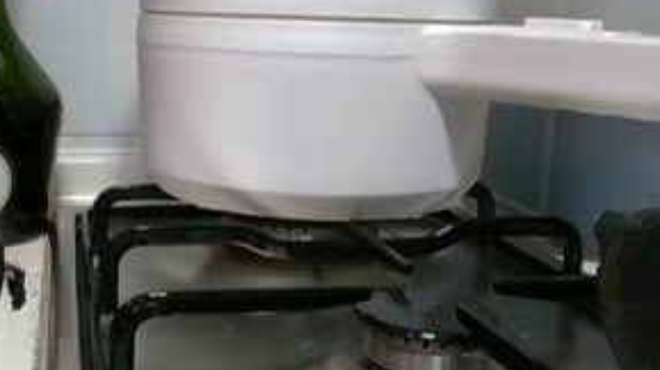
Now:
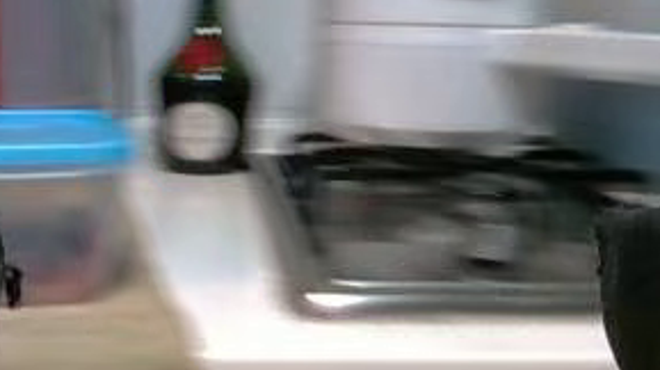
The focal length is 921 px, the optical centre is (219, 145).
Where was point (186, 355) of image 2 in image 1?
out of view
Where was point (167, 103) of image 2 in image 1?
out of view
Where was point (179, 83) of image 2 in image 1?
out of view
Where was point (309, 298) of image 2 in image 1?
out of view
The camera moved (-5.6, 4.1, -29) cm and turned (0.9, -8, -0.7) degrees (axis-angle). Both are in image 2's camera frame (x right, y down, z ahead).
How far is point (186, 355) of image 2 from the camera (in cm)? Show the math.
In image 1: out of view, so can't triangulate
Depth ≈ 38.8 cm
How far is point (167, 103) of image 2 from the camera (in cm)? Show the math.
In image 1: out of view, so can't triangulate
Depth ≈ 84.3 cm
